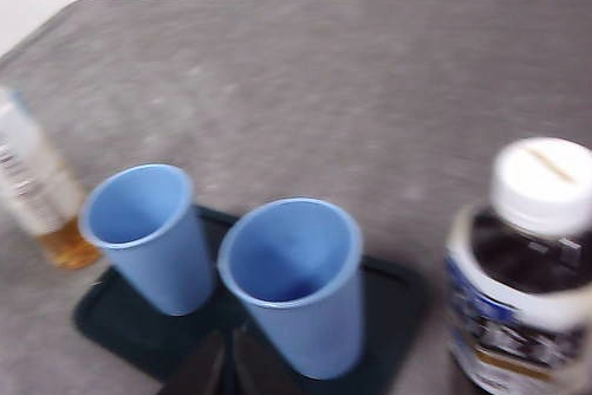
Say whether the tray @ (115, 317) is less than 20 centimeters from the pincer tips.

Nope

